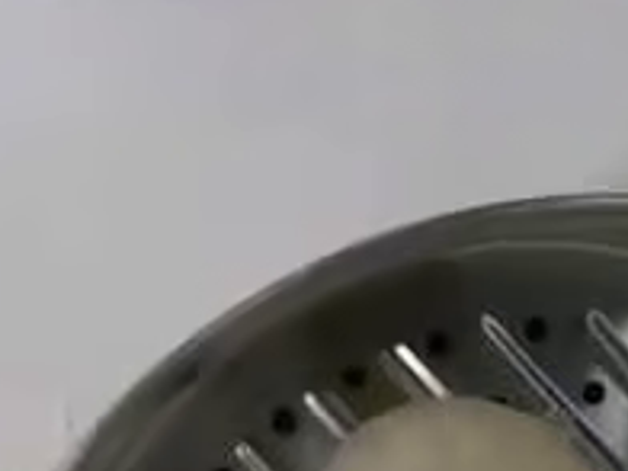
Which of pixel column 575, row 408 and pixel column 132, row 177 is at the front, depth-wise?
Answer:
Pixel column 575, row 408.
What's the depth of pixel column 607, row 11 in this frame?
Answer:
About 18 in.
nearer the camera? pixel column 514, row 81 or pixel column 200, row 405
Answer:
Pixel column 200, row 405.
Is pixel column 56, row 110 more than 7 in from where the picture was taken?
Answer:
Yes.
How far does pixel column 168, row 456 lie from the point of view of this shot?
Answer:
About 11 in.
